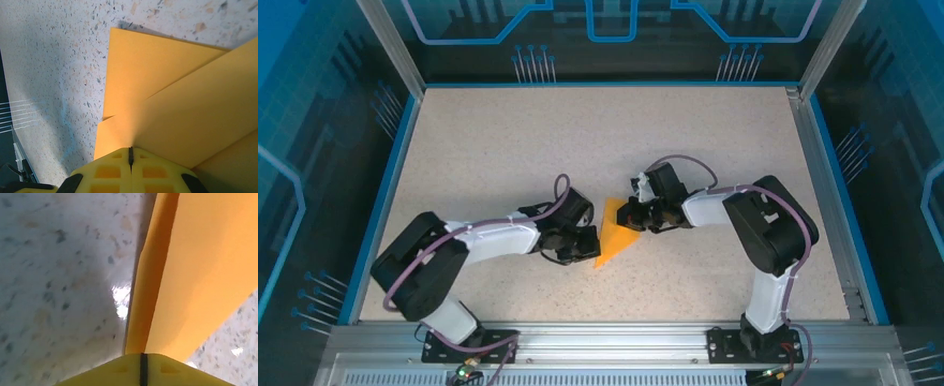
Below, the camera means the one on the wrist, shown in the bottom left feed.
Operator: Please find the distance between the paper at (236, 234) and the gripper's fingertips.
Robot: approx. 5.9 cm
